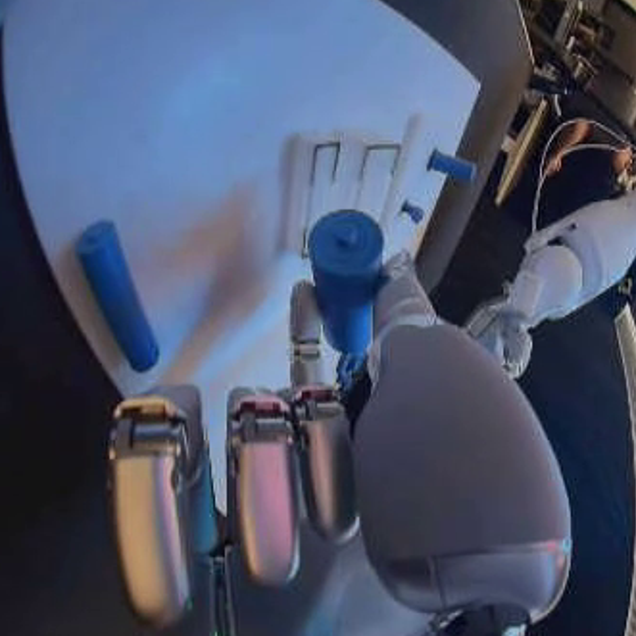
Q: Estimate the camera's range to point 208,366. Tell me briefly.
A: The z-distance from the camera to point 208,366 is 15.1 cm.
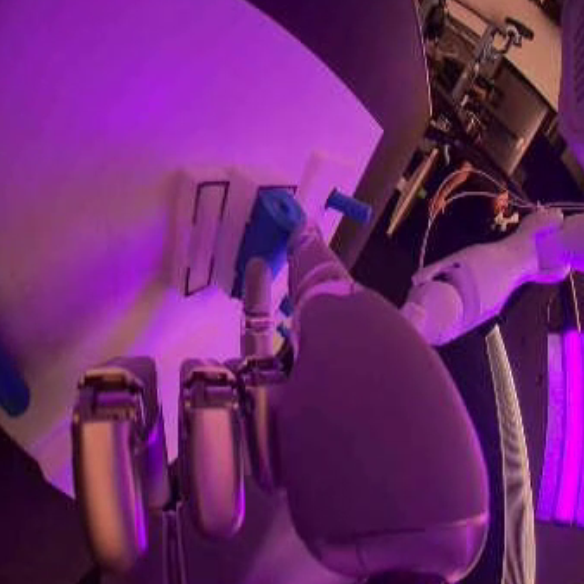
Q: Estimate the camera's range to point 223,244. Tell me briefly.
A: The z-distance from the camera to point 223,244 is 13.1 cm.
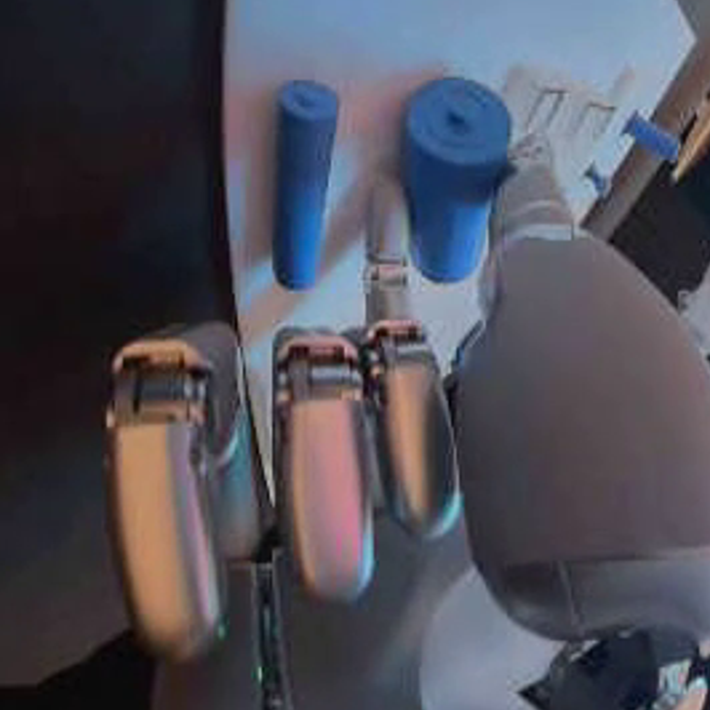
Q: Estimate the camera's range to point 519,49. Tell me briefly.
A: The z-distance from the camera to point 519,49 is 10.4 cm.
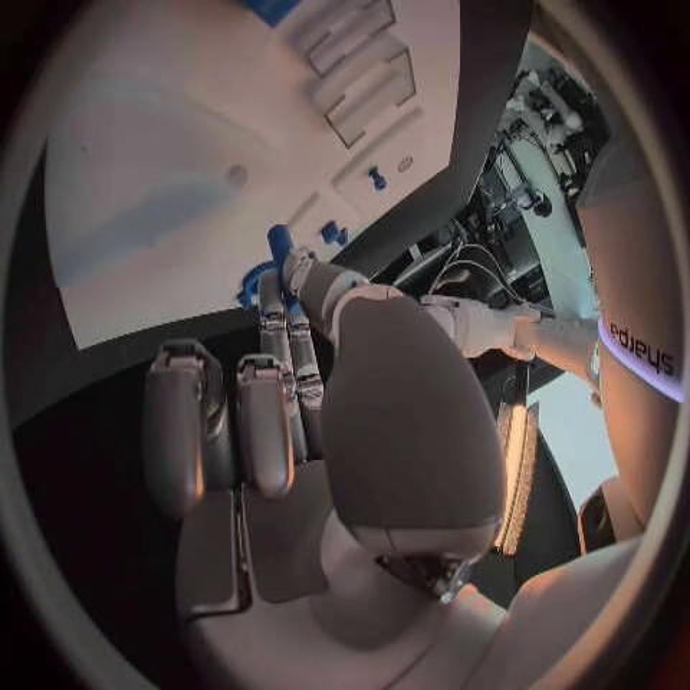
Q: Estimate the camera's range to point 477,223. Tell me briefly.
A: The z-distance from the camera to point 477,223 is 54.6 cm.
